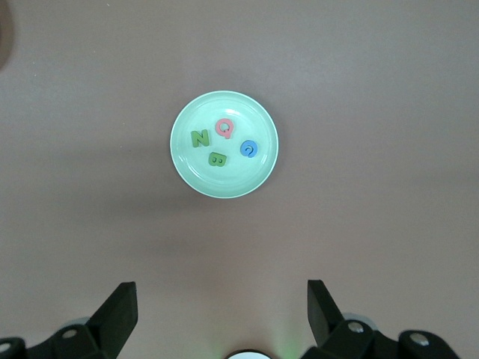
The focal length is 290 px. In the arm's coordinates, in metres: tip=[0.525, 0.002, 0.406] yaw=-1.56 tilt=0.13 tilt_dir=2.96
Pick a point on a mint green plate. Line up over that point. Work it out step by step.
Mint green plate: pixel (223, 167)
Where the gripper would land: (238, 160)
Offset right in the picture ≈ -0.029 m
Offset up in the picture ≈ -0.015 m
Picture right, in the arm's axes = (cos(yaw), sin(yaw)) = (cos(-1.56), sin(-1.56)) = (0.011, -1.000)
Picture up, in the arm's axes = (-sin(yaw), cos(yaw)) = (1.000, 0.011)
Move = offset right * picture right + offset up * picture up = -0.029 * (0.011, -1.000) + (-0.015) * (1.000, 0.011) = (-0.015, 0.029) m
Goal = tip + move = (0.525, 0.002) + (-0.015, 0.029) = (0.510, 0.031) m
Distance to move = sqrt((-0.015)^2 + 0.029^2) = 0.033 m
Lined up to begin with (within 0.02 m)? 0.033 >= 0.02, so no
